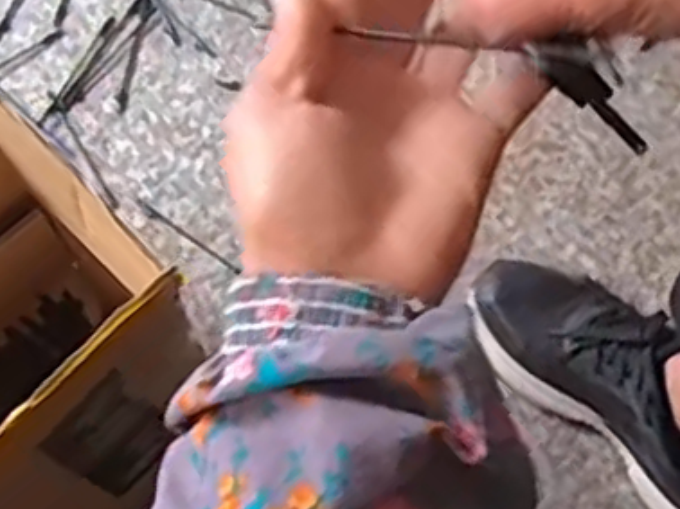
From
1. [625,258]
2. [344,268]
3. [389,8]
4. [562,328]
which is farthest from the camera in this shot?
[625,258]

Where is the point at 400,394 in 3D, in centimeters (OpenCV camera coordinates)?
(1.6, 3.7, 27.3)

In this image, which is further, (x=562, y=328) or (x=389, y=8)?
(x=562, y=328)

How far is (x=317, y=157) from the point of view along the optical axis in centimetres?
29.4

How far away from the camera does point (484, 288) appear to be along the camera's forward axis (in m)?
0.744

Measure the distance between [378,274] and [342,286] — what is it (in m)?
0.015

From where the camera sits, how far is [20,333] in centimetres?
75.7

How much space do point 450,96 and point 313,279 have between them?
9.3cm

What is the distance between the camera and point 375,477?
260mm

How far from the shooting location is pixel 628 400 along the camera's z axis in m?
0.673

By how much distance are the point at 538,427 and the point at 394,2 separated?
470mm

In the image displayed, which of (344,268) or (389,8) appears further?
(389,8)

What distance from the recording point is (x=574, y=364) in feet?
2.272

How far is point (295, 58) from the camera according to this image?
31.7 centimetres

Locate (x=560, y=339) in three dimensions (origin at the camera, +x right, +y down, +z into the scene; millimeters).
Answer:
(149, 57, 702)

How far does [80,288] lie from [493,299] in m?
0.306

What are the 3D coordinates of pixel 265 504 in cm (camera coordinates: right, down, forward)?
(-1.9, 6.4, 26.2)

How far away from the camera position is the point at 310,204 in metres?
0.290

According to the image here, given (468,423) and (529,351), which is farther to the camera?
(529,351)

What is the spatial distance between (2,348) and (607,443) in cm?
44.4

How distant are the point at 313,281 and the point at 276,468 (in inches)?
2.06

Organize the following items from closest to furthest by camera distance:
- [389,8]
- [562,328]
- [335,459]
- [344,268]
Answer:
1. [335,459]
2. [344,268]
3. [389,8]
4. [562,328]

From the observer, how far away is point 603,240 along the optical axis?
79.6 centimetres
